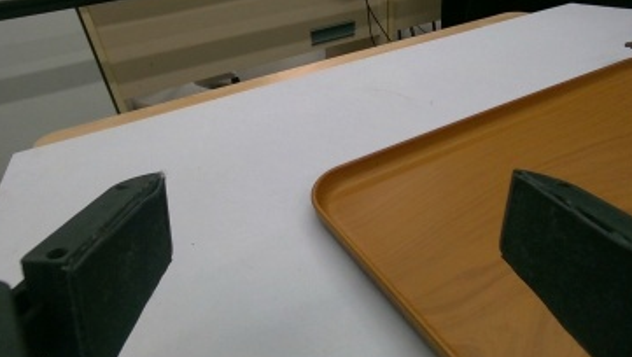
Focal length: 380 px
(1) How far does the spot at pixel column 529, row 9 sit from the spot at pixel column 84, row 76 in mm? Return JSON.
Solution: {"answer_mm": 1438}
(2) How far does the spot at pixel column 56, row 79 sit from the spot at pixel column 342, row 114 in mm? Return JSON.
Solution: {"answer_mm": 1149}
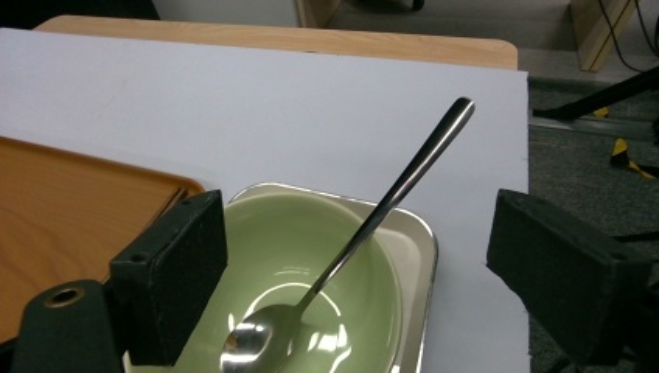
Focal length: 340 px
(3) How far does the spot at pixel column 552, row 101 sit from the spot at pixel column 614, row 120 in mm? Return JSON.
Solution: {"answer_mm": 185}
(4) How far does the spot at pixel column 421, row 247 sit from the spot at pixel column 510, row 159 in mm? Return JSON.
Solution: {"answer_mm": 112}
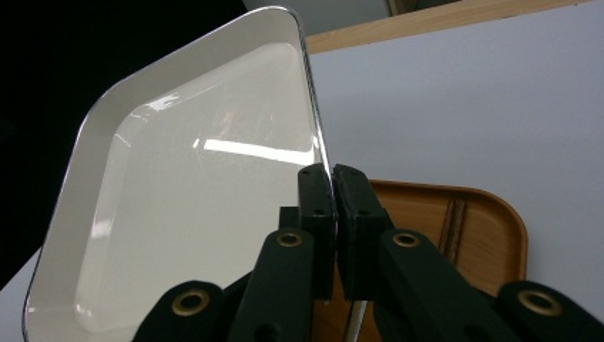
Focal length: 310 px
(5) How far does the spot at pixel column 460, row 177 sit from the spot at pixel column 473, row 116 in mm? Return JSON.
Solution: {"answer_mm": 63}
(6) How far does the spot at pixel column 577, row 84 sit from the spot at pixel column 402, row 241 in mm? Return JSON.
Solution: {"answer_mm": 256}
